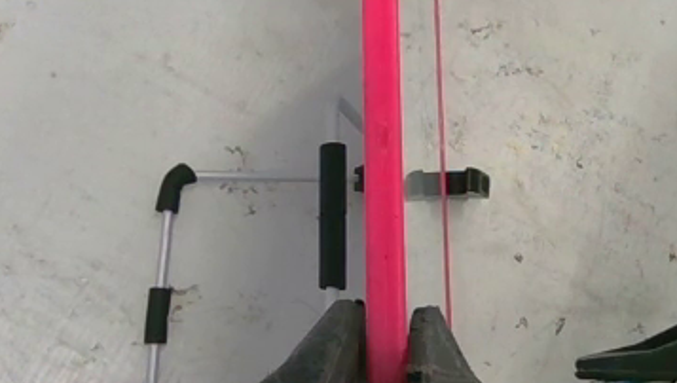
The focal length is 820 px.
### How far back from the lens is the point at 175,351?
approximately 39.1 cm

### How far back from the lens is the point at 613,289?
approximately 47.0 cm

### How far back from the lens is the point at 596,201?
approximately 48.6 cm

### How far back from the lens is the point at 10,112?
approximately 40.5 cm

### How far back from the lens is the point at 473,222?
approximately 45.8 cm

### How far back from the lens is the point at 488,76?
approximately 49.2 cm

